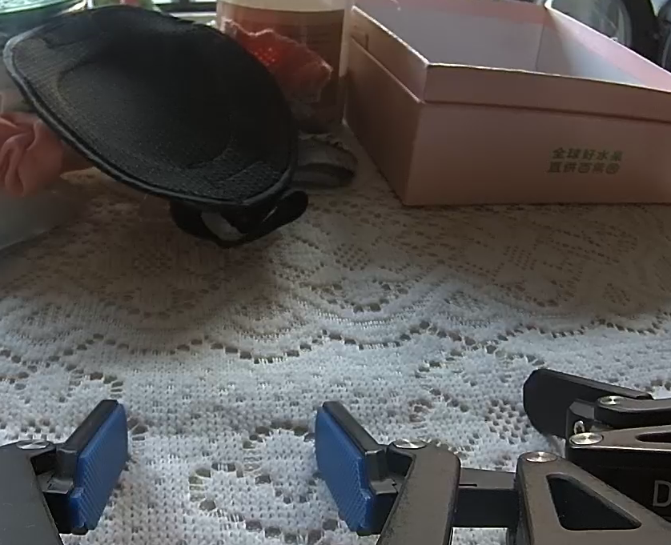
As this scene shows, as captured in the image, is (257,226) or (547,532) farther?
(257,226)

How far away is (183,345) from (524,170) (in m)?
0.186

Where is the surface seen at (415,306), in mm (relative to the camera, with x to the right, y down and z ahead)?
(32, 13, 238)

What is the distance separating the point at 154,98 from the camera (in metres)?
0.247

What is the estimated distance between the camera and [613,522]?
0.268 feet

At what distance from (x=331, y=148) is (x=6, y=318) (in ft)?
0.595

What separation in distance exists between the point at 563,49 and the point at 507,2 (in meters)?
0.059

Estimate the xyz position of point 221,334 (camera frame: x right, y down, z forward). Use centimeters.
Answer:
(-4.0, 2.2, 21.1)

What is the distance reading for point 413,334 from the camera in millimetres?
224

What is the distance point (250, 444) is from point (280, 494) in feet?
0.065

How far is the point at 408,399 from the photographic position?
19.7cm

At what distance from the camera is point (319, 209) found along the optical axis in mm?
287

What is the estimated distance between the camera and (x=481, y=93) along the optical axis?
25.4 cm

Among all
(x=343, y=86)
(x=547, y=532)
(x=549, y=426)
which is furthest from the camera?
(x=343, y=86)

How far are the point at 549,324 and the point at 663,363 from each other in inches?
2.18

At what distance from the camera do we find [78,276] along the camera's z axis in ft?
0.740

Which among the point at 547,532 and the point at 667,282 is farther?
the point at 667,282

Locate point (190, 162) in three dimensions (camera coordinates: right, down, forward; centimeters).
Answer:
(-5.7, -4.4, 23.1)

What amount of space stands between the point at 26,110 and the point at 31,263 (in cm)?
8.4

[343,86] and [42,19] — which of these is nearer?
[42,19]

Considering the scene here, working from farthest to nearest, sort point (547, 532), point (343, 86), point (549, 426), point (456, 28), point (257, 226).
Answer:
point (456, 28), point (343, 86), point (257, 226), point (549, 426), point (547, 532)

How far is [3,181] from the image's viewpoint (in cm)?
22.0

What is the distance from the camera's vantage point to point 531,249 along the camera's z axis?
0.917 ft
